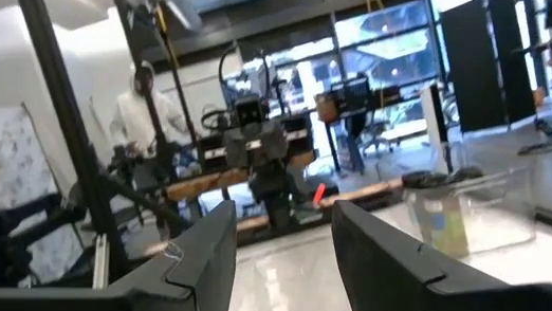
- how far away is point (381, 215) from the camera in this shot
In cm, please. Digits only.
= 70.6
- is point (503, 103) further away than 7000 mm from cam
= No.
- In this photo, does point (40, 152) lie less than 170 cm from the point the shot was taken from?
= No.
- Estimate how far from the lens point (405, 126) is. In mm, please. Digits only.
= 4430
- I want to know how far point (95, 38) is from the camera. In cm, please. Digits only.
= 370.7
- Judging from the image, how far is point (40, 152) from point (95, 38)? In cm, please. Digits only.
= 136.8
